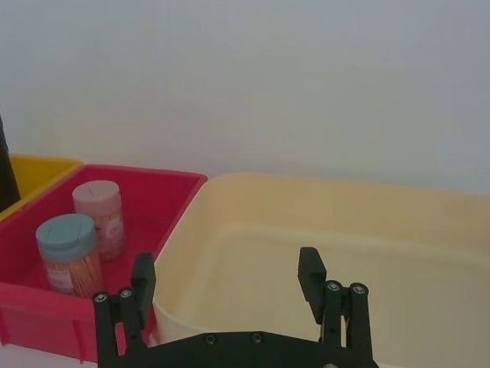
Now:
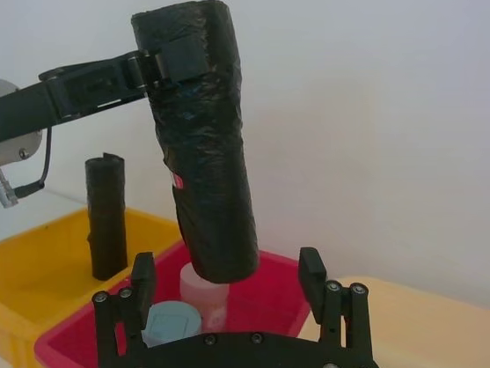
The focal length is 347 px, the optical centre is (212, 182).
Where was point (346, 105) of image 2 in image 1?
[206, 25]
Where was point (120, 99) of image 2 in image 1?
moved
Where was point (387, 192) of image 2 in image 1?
[251, 102]
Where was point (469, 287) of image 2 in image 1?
[319, 170]
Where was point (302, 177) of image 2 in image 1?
[179, 99]
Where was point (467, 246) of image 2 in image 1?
[314, 137]
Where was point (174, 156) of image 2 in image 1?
moved
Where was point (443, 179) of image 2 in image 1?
[291, 83]
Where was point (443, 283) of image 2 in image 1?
[302, 171]
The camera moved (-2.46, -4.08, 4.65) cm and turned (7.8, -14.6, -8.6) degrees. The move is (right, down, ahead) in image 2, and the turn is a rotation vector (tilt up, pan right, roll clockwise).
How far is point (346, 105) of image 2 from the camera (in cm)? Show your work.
Match in image 1: (206, 25)
Lens distortion: small
Corrected for the turn = (206, 25) rotated by (-7.8, 14.6, 8.6) degrees = (314, 82)
Disparity in x = 314 − 346 = -32 px
Pixels from centre = 314 − 212 = 102 px
Depth = (focal length × move right − pixels from centre × move ahead) ÷ disparity = (347 × (-2.46) − 102 × 4.65) ÷ (-32) = (-853.62 − 474.3) ÷ (-32) = -1327.92 ÷ (-32) = 41.5 cm
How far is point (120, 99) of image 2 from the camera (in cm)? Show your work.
Match in image 1: it moved, so can't triangulate
Depth by eye ≈ 16.7 cm
